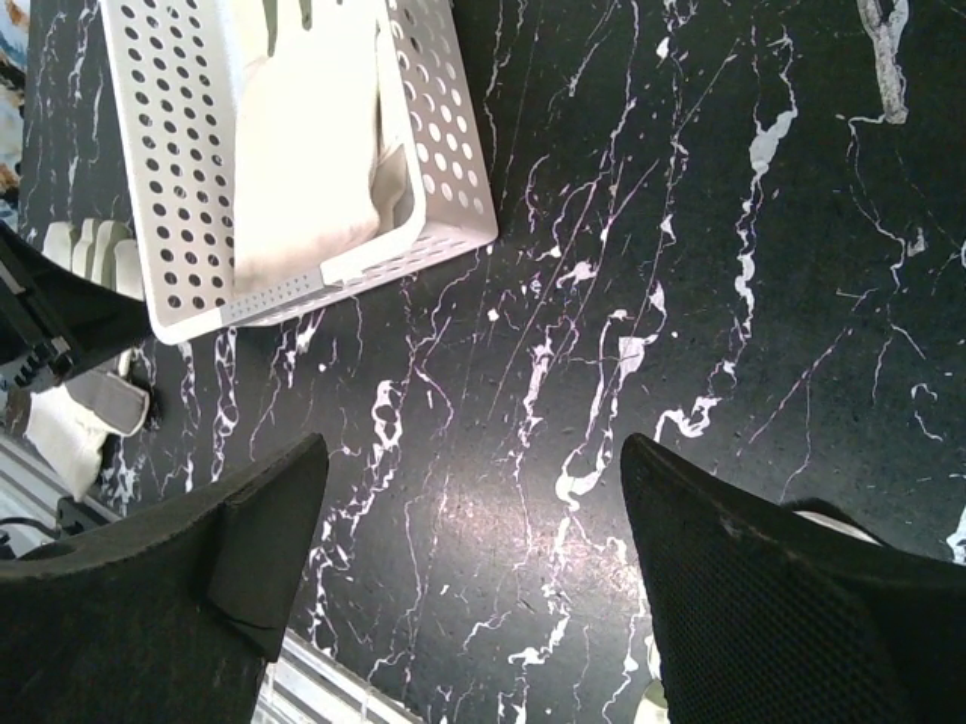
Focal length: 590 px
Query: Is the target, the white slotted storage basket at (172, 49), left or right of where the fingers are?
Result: left
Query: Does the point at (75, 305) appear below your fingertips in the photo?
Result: no
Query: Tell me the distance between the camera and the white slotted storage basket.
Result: 15.5 inches
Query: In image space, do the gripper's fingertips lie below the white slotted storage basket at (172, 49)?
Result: yes
